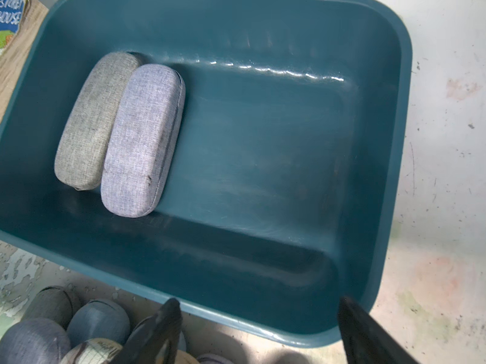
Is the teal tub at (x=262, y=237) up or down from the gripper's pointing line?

down

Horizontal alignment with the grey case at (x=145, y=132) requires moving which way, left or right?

left

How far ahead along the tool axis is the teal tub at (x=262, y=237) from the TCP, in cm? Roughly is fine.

11 centimeters

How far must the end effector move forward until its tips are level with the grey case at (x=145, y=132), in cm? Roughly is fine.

15 centimeters

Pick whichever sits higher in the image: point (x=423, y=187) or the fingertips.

point (x=423, y=187)

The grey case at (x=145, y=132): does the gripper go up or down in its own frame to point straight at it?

up

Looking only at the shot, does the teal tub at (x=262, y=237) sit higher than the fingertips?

yes

